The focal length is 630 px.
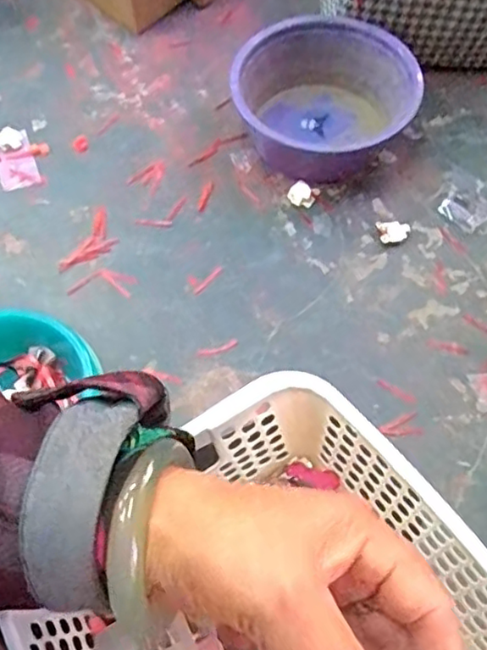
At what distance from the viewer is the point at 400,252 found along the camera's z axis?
0.99 m

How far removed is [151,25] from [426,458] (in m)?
0.92

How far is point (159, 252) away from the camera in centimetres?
98.3

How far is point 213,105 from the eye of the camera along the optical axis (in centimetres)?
113.8

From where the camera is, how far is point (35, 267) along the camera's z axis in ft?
3.17

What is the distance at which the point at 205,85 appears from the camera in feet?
3.79

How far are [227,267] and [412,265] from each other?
277 millimetres

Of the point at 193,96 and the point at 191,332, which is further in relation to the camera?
the point at 193,96

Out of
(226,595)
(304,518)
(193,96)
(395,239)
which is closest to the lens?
(226,595)

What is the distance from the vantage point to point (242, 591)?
0.19 meters

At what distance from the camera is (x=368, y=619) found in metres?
0.23

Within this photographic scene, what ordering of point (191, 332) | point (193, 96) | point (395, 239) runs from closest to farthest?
1. point (191, 332)
2. point (395, 239)
3. point (193, 96)

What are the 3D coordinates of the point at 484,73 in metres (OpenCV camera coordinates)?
(0.427, -0.443, 1.198)

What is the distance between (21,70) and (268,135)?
1.528 feet

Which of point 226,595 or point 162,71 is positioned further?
point 162,71

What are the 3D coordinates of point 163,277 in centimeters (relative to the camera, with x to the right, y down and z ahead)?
(-12.0, -6.8, 95.2)

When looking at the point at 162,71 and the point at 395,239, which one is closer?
the point at 395,239

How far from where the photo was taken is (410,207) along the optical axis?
1.03 metres

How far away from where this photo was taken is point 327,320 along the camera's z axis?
0.93m

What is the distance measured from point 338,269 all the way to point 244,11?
0.61m

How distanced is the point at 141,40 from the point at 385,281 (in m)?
0.64

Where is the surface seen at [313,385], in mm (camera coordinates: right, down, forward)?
(33, 30, 304)

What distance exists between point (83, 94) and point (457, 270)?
0.69 meters
